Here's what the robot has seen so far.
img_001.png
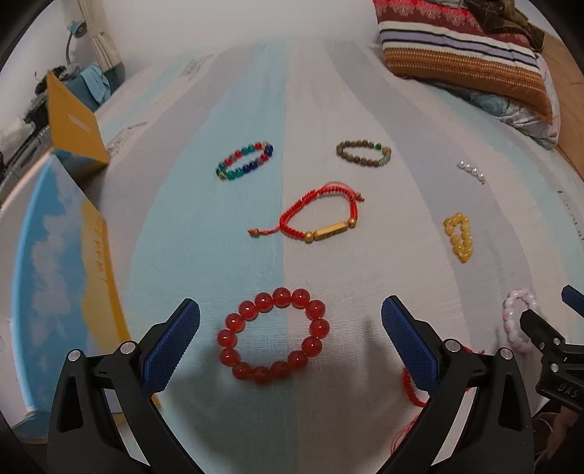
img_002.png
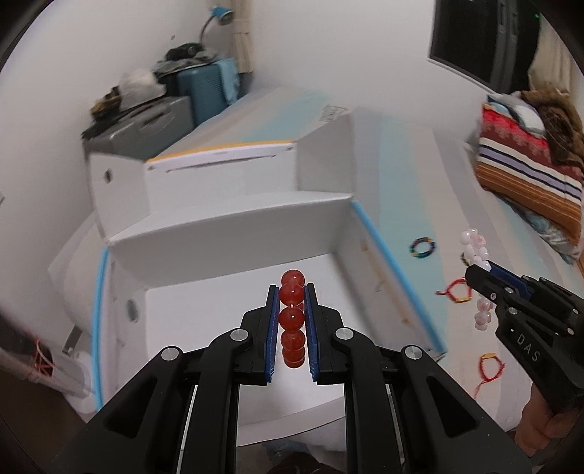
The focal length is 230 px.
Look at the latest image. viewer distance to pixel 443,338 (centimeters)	27.8
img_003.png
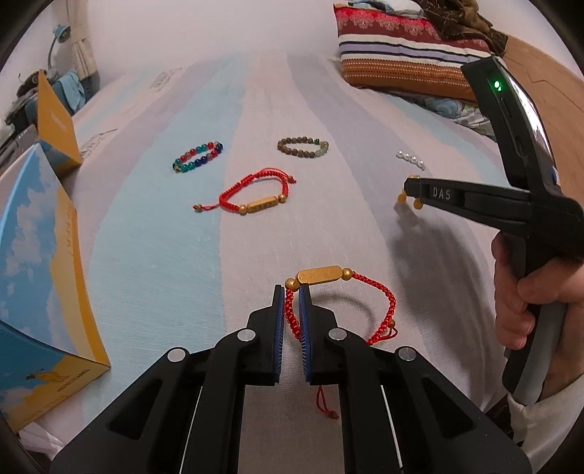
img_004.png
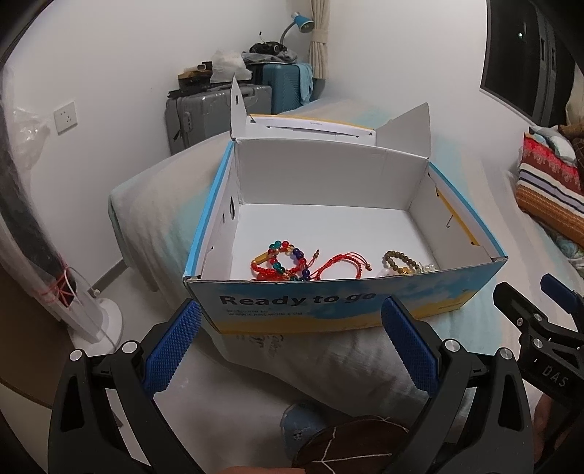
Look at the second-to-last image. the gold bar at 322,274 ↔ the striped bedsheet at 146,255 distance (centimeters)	15.4
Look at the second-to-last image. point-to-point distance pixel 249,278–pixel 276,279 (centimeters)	2.1
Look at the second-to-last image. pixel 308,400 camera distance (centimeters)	11.8
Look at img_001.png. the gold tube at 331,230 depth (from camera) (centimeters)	18.0
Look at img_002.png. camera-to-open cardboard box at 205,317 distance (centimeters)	29.1
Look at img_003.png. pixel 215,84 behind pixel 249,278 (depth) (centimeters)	38.9
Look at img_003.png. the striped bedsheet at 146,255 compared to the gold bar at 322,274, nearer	gold bar
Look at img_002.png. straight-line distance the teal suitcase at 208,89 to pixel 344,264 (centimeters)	99.1
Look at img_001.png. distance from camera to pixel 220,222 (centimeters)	20.2
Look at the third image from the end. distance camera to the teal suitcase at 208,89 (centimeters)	82.3
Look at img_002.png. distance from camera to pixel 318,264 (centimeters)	36.4
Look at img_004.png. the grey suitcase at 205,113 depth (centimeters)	66.6
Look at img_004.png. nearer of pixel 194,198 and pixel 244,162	pixel 244,162
